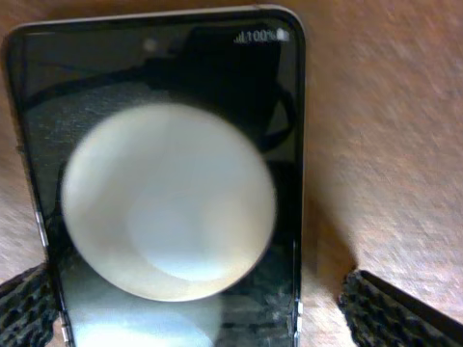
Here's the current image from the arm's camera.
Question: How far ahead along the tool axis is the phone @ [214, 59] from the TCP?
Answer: roughly 0.3 inches

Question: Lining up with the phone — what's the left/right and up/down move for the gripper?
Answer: 0.1 inches to the right, 2.5 inches up

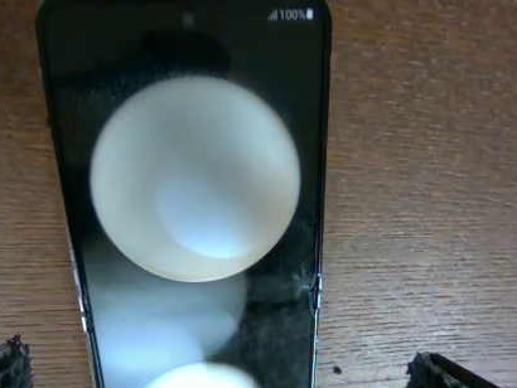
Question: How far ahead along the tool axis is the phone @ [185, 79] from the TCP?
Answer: roughly 1.4 inches

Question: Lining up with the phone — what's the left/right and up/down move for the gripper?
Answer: 0.4 inches to the left, 2.4 inches up

